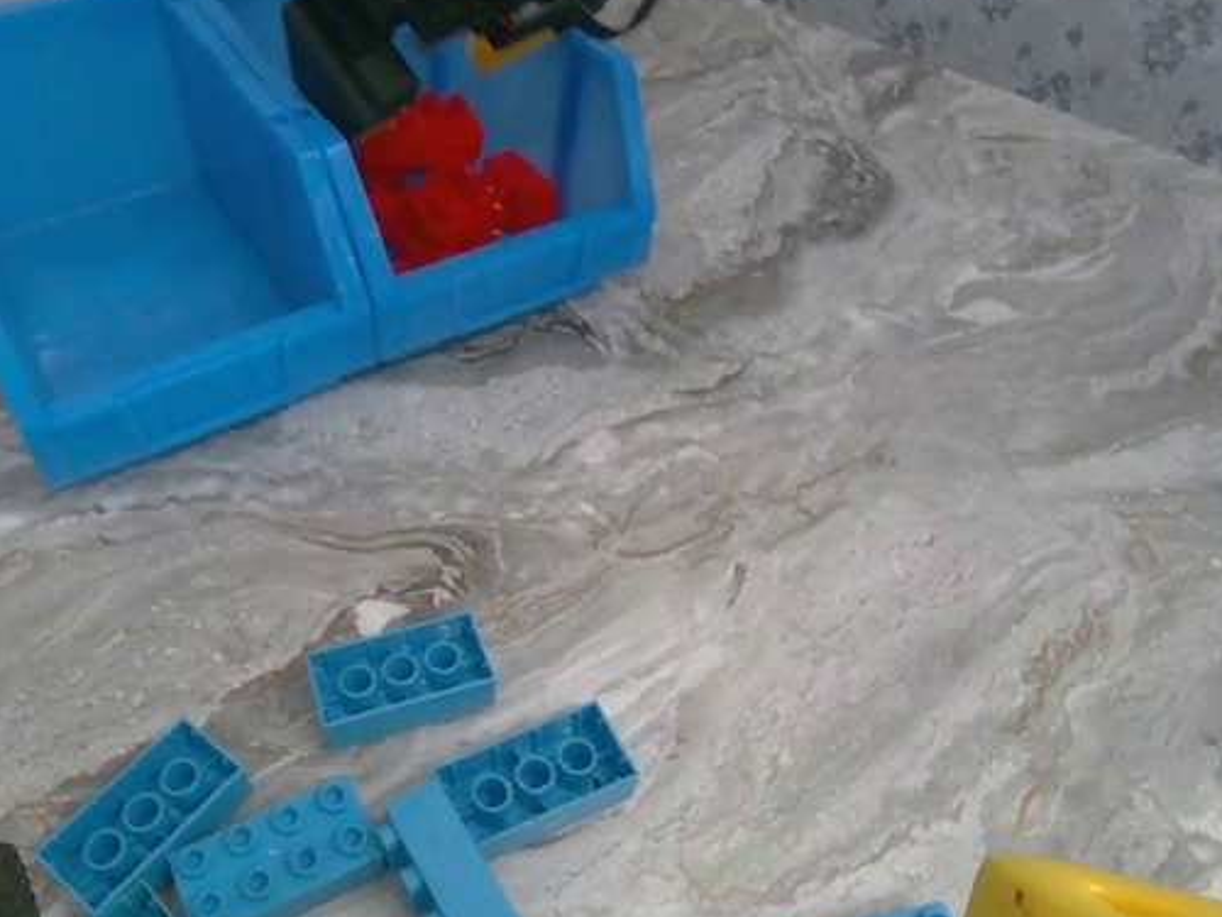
Q: To push the small blue brick @ column 424, row 673 aside, should the gripper travel along the left or right part of the frame?
A: left
Q: If this photo were printed and then turned round through a half circle, which side would the small blue brick @ column 424, row 673 be on, right or left?
A: right
